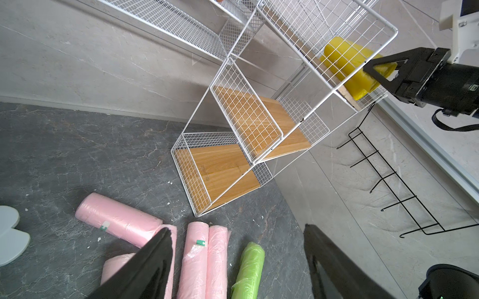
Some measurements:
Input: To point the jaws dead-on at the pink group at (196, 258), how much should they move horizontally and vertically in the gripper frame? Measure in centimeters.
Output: 8.4 left / 25.6 down
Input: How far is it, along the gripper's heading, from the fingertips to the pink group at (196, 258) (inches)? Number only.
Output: 5.5
